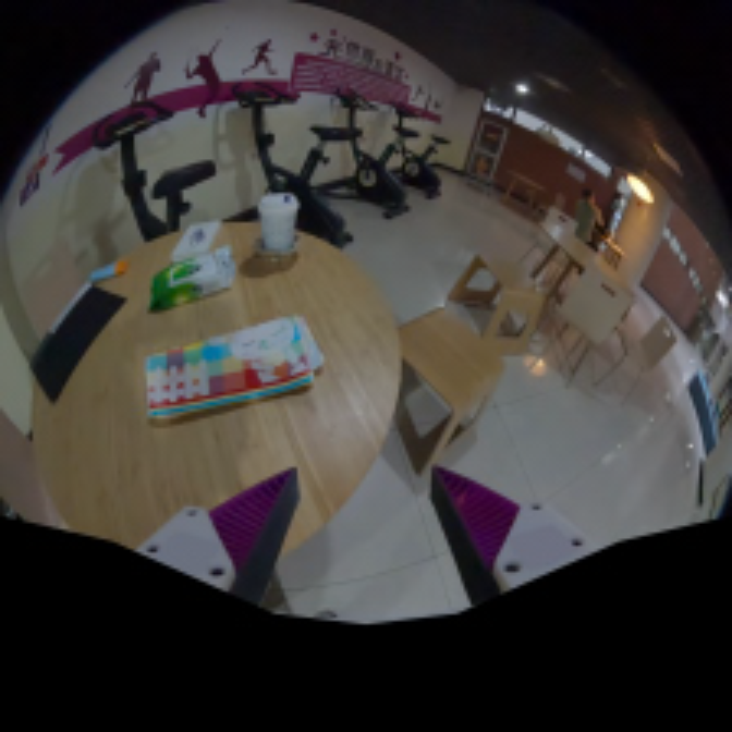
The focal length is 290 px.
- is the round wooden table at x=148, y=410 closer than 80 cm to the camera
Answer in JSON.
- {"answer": true}
